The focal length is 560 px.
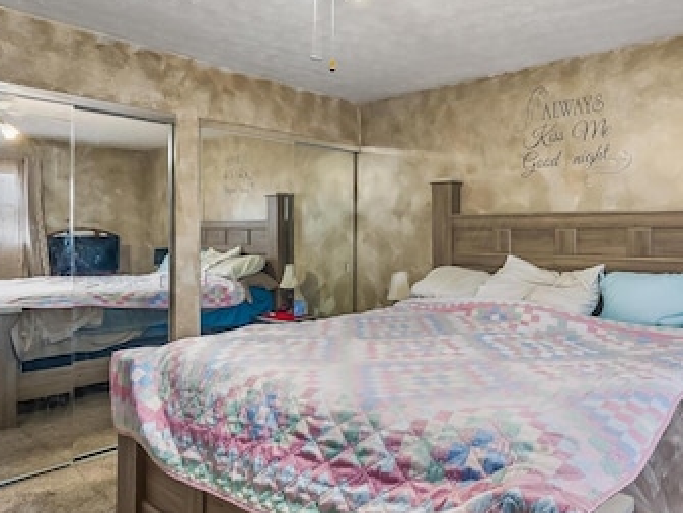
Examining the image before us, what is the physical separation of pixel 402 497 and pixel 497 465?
0.87ft

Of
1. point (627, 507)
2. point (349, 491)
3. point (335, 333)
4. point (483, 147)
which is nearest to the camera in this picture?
point (627, 507)

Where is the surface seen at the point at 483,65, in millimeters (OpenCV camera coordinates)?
(946, -1258, 3489)

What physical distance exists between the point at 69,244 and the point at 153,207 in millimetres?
491

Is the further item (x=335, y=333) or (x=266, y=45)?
(x=266, y=45)

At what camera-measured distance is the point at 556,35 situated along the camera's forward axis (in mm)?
2877

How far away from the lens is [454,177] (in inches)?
155

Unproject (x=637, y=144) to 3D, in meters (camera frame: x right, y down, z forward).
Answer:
(1.71, -0.64, 2.95)

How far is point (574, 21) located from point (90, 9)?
243 cm

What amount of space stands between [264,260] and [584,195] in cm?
224

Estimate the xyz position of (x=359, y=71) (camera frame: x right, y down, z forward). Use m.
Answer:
(0.15, -1.27, 3.75)

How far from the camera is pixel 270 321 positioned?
13.6 feet

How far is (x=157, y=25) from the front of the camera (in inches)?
120

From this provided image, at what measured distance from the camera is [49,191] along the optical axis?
3242 millimetres

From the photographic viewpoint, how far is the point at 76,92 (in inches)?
127

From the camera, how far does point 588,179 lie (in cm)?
318

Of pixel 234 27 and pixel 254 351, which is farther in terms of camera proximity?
pixel 234 27

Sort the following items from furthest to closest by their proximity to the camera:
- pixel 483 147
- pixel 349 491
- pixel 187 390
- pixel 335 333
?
pixel 483 147, pixel 335 333, pixel 187 390, pixel 349 491

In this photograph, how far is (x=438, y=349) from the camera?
224 cm

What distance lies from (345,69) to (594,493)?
3200mm

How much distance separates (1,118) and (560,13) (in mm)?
2853

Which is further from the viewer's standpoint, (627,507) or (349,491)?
(349,491)

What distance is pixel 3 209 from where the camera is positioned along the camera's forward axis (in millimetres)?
3073
